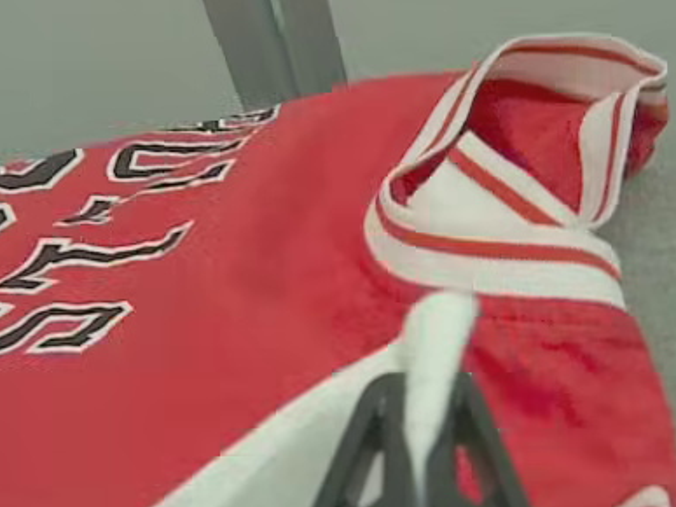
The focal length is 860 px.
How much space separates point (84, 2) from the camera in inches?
21.63

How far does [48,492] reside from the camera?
0.600 feet

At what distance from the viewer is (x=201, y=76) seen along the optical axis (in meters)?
0.567

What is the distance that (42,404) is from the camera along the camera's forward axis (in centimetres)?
20.8

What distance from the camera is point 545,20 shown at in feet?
1.624
